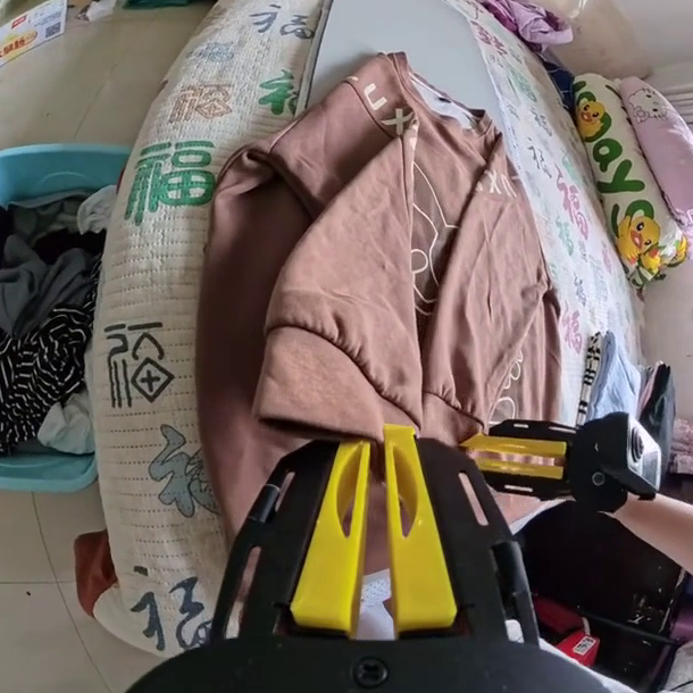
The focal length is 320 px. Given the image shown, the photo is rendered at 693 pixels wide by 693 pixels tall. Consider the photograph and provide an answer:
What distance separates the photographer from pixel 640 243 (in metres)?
0.870

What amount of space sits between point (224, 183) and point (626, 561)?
1.519m

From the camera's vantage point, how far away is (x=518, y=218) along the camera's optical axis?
0.498 metres

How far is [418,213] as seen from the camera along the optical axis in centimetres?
37.9

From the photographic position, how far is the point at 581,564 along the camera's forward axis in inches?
33.15

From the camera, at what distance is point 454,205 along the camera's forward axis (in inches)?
16.54

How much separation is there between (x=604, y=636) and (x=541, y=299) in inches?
50.89

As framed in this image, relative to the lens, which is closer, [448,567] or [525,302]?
[448,567]

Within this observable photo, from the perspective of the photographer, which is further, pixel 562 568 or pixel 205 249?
pixel 562 568

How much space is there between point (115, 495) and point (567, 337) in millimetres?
783

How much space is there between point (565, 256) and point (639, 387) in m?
0.467

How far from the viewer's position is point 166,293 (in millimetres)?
248

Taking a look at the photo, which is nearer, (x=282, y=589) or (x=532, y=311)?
(x=282, y=589)

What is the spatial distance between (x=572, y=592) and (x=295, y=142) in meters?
1.583

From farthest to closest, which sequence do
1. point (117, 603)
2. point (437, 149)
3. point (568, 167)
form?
1. point (568, 167)
2. point (437, 149)
3. point (117, 603)

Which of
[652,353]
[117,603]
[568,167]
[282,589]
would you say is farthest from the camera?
[652,353]

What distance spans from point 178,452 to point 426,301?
0.960ft

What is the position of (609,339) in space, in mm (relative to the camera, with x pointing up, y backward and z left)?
(55, -634, -646)

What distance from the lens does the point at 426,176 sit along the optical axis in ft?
1.312

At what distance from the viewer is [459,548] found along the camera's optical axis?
0.207 feet

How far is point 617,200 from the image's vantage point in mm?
905

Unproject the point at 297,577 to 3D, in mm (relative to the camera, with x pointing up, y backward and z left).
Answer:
(-52, -60, 13)

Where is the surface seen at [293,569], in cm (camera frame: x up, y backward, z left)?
(-5.0, -6.1, 1.3)
